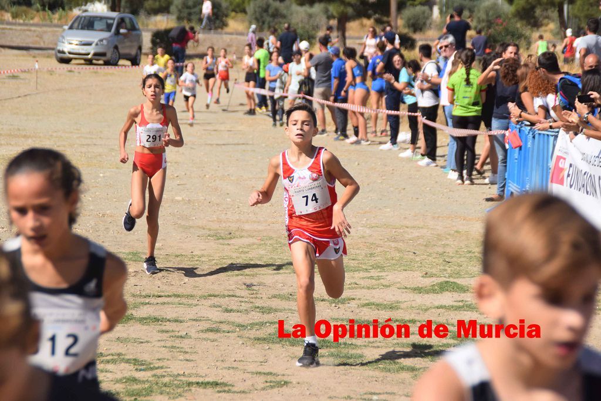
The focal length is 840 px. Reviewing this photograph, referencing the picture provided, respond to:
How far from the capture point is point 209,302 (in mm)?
7801

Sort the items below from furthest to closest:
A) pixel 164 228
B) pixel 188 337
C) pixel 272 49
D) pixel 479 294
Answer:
pixel 272 49 > pixel 164 228 > pixel 188 337 > pixel 479 294

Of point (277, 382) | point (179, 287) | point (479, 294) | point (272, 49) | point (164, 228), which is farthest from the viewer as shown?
point (272, 49)

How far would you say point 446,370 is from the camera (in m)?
2.02

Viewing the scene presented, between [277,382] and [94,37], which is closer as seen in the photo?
[277,382]

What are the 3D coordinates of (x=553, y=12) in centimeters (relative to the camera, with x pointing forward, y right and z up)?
(6194, 1857, 1385)

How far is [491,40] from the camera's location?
39.4 meters

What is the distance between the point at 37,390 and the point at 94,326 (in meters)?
1.07

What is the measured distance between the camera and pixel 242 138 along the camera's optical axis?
66.3 ft

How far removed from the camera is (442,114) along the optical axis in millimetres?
21844

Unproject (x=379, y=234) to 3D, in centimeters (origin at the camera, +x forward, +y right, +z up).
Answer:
(1098, 103, -44)

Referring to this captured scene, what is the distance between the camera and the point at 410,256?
9711 mm

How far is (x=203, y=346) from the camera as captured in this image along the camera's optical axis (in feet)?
21.0

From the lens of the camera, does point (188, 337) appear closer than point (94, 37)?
Yes

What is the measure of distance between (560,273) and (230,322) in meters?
5.45

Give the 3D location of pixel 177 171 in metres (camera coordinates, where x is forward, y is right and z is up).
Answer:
(15.59, -2.28, 0.54)

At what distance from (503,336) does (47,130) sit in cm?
1880

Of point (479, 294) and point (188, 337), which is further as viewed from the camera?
point (188, 337)

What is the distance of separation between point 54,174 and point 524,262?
164 centimetres

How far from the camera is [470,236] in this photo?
1084 centimetres

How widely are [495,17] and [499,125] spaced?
1538 inches

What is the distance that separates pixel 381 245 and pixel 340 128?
31.1 ft

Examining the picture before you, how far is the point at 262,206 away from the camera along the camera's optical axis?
43.2 feet
